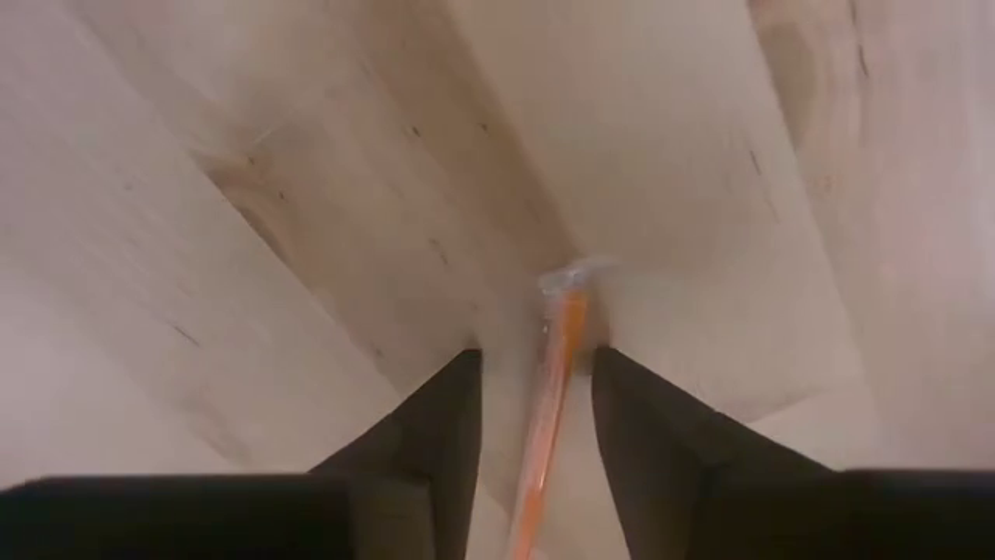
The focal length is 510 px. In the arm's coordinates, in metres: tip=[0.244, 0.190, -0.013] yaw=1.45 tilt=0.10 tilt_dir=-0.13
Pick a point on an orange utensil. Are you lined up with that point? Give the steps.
Orange utensil: at (548, 395)
Going straight down, the gripper lands at: (541, 366)
Offset right in the picture ≈ 0.002 m
Offset up in the picture ≈ -0.008 m
Picture right, in the arm's axes = (cos(yaw), sin(yaw)) = (cos(1.45), sin(1.45)) = (0.121, 0.993)
Picture up, in the arm's axes = (-sin(yaw), cos(yaw)) = (-0.993, 0.121)
Move = offset right × picture right + offset up × picture up = 0.002 × (0.121, 0.993) + (-0.008) × (-0.993, 0.121) = (0.008, 0.001) m
New position = tip + move = (0.244, 0.190) + (0.008, 0.001) = (0.252, 0.191) m
Distance to move = √(0.008² + 0.001²) = 0.008 m
Lined up (within 0.02 m)? 0.008 < 0.02, so yes
